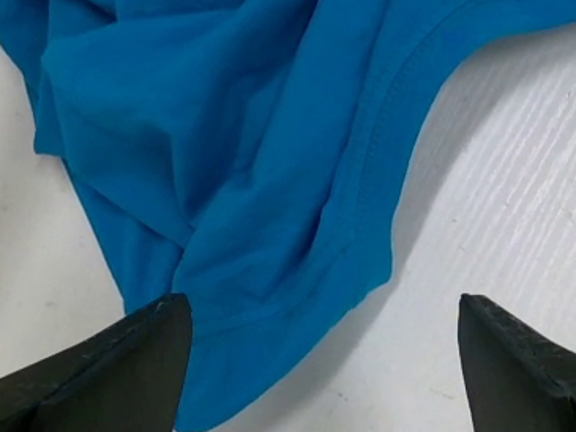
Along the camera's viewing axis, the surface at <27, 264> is 28.9 cm out.
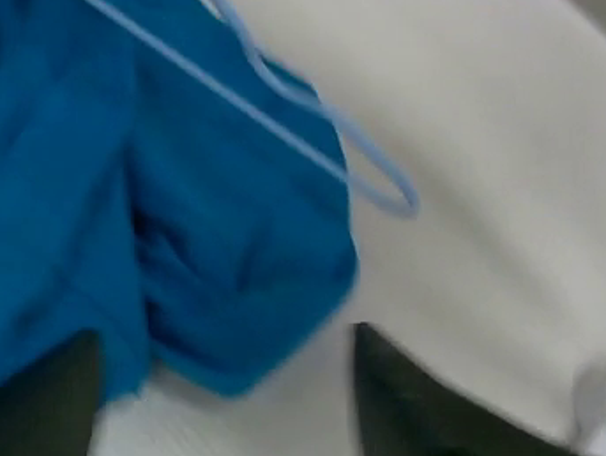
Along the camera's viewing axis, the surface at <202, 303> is 31.4 cm out.
